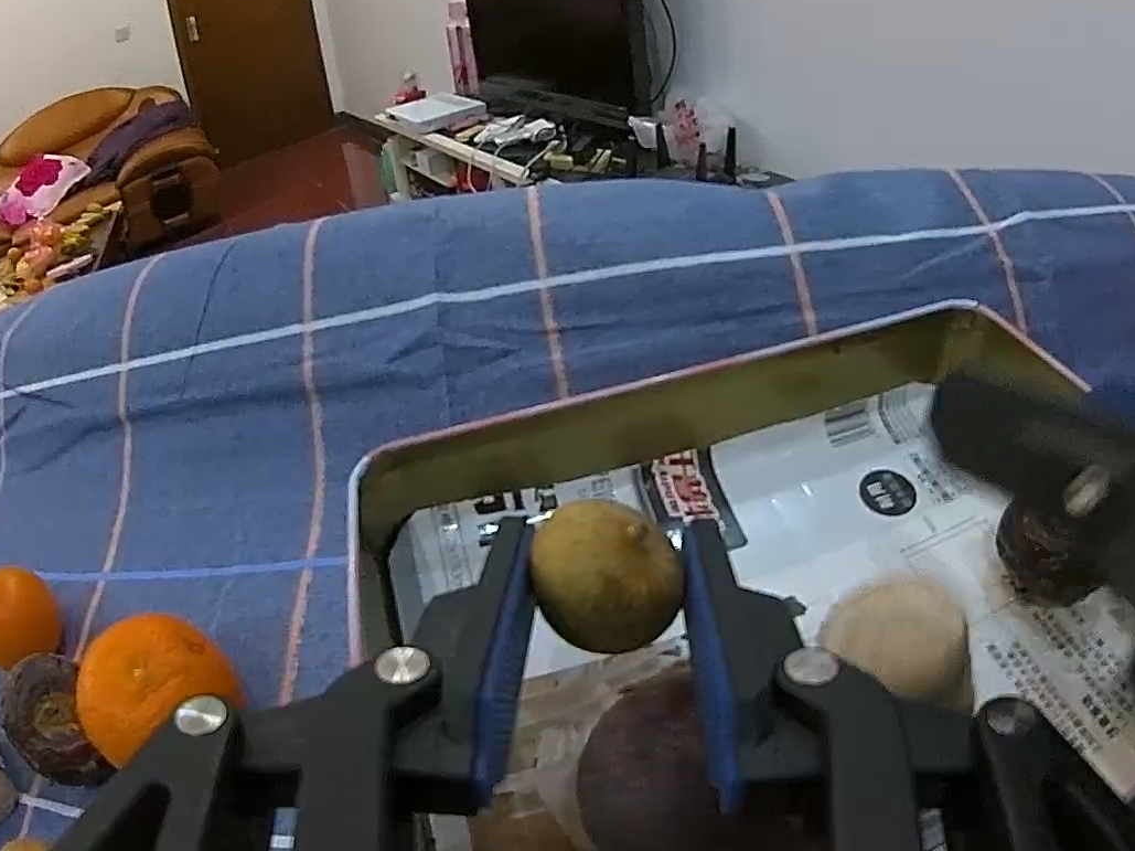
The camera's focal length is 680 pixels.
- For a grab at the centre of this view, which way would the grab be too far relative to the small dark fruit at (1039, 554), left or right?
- Left.
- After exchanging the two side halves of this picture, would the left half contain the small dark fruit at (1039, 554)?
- Yes.
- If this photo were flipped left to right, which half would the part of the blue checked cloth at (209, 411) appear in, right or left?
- Right.
